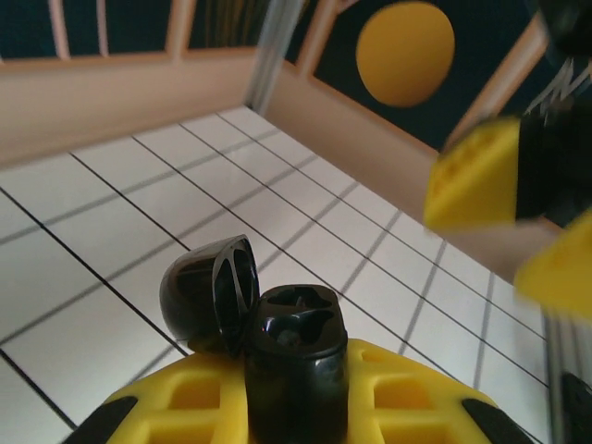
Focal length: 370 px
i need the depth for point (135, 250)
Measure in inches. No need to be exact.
The z-distance from the camera to point (135, 250) is 16 in.
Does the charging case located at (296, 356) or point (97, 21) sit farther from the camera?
Given the charging case located at (296, 356) and point (97, 21), the farther one from the lens is point (97, 21).
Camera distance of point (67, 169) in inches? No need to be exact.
The range from the camera to point (67, 169) is 18 in.
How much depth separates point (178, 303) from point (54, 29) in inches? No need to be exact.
Along the optical axis, point (54, 29) lies beyond point (178, 303) by 14 in.
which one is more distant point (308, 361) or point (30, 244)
Of point (308, 361) and point (30, 244), the one farther from the camera is point (30, 244).
